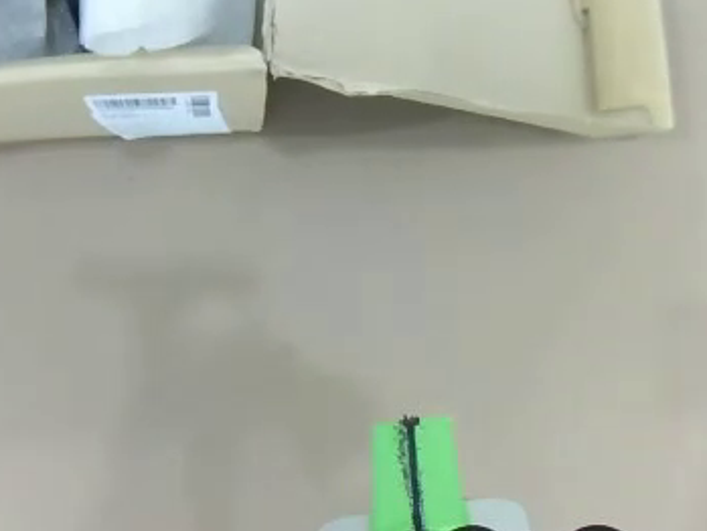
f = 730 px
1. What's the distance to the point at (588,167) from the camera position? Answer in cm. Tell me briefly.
Depth: 38.3 centimeters.
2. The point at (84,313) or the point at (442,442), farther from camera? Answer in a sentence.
The point at (84,313), it's more distant.
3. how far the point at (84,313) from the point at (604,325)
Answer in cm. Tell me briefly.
About 27.2 centimeters.
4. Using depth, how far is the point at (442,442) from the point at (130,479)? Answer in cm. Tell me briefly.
Roughly 25.0 centimeters in a straight line.
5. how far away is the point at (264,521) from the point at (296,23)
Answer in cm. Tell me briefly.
24.3 centimeters
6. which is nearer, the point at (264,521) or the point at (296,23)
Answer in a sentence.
The point at (296,23) is in front.
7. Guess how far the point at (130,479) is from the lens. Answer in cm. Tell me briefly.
Depth: 34.6 centimeters.
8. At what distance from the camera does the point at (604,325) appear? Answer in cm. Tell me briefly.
38.5 centimeters, roughly.
